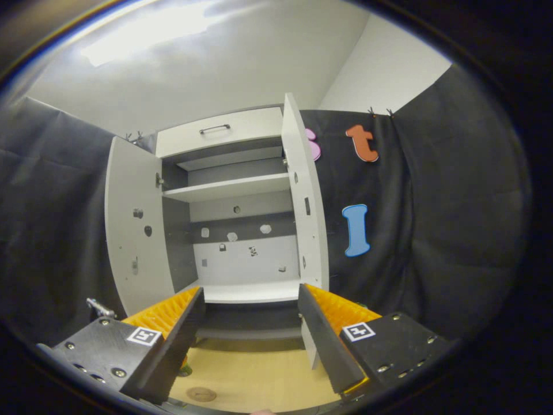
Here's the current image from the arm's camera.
Looking at the spot at pixel (199, 298) and the spot at pixel (203, 97), the camera sits closer to the spot at pixel (199, 298).
Along the optical axis, the spot at pixel (204, 181) lies beyond the spot at pixel (114, 157) by 535mm.
The distance from the camera to the spot at pixel (371, 296) is 925mm.
The range from the camera to the spot at pixel (256, 290) is 679mm.
